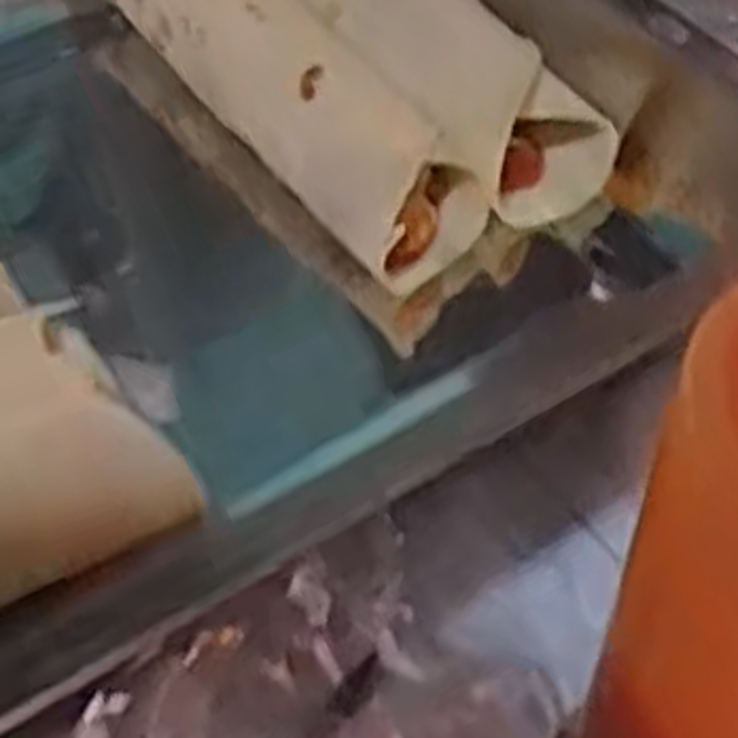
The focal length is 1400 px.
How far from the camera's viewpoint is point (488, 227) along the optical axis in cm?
36.9

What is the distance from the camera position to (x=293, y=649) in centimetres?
36.4

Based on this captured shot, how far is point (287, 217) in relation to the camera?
399 mm

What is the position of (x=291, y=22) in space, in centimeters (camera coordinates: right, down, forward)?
(-2.0, -9.0, 37.3)

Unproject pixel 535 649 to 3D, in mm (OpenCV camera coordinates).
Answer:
(47, 80, 392)

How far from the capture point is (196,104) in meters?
0.406

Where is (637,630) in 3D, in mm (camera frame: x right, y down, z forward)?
(52, 51, 265)

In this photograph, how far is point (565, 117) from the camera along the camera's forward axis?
0.373m

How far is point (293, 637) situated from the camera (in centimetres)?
36.5

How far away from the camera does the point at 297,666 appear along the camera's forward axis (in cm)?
36.6

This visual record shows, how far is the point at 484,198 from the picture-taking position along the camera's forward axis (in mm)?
364

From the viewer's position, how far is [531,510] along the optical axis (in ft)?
1.358

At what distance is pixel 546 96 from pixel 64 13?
162 mm
